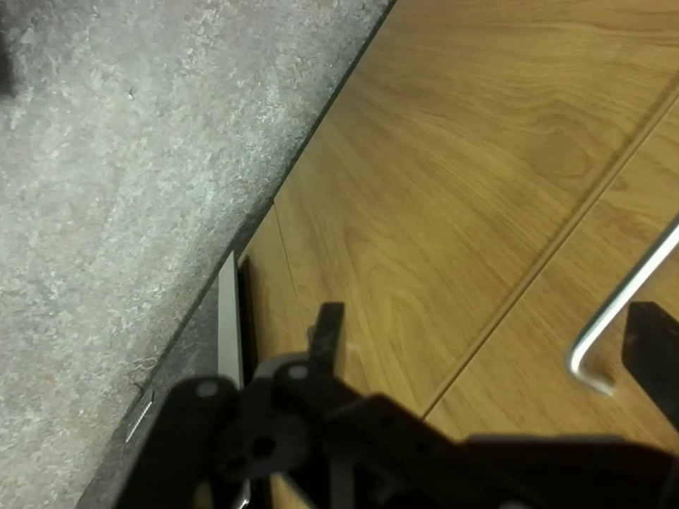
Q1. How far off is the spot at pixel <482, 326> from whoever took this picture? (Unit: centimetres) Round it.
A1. 29

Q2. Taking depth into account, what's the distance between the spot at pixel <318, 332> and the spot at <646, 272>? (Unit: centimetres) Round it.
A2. 13

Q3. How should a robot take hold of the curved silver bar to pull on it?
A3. Hook or close the gripper around the bar's middle and pull gently, straight away from the panel.

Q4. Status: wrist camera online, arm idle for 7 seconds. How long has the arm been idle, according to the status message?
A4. 7 seconds

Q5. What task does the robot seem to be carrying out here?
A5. Probably opening or closing a cabinet

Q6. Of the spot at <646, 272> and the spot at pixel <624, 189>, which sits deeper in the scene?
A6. spot at pixel <624, 189>

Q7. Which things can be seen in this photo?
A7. A speckled grey floor, wood-grain cabinet panels, a silver metal bar handle and dark gripper parts.

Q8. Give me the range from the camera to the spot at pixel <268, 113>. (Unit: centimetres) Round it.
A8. 87

